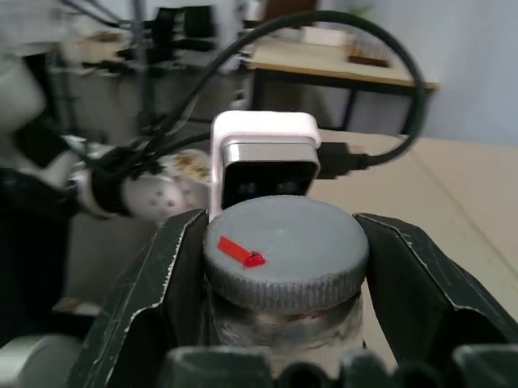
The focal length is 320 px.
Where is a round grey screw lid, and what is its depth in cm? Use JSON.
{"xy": [312, 244], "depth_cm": 8.5}
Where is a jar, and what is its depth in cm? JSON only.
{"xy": [292, 305], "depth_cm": 7.4}
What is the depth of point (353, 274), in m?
0.079
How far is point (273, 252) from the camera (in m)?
0.082
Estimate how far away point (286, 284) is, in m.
0.073
